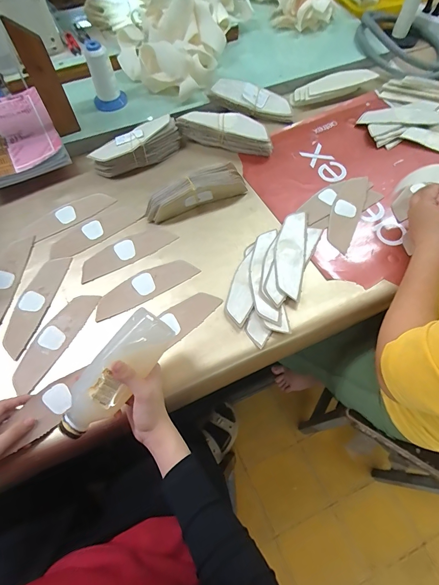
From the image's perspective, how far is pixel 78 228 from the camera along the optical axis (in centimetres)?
58.2

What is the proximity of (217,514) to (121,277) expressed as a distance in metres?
0.368

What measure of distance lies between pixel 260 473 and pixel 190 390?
70.8cm

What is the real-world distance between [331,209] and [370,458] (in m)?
0.827

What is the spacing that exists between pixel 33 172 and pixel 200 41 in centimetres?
44.6

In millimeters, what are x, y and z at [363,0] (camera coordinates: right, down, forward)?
(346, -704, 777)

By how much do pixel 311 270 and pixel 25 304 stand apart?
0.468 meters

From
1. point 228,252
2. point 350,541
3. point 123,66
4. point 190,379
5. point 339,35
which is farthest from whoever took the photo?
point 350,541

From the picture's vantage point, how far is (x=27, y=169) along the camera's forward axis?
1.909 feet

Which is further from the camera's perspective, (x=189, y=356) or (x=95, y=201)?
(x=95, y=201)

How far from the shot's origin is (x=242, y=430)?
41.61 inches

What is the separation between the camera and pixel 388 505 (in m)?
0.968

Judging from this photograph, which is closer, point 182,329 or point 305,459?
point 182,329

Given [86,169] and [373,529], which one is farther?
[373,529]

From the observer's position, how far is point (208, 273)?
0.543 m

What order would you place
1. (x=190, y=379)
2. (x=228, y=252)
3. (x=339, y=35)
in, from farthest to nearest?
(x=339, y=35), (x=228, y=252), (x=190, y=379)

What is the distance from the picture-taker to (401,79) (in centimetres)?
71.0

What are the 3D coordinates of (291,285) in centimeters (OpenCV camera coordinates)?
(11.6, -1.1, 51.9)

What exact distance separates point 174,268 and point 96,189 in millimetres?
230

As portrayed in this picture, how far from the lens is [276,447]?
104.6 centimetres

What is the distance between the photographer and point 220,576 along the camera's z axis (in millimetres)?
337

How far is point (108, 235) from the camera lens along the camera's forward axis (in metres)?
0.577

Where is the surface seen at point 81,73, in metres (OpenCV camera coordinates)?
(-0.292, -0.462, 0.680)
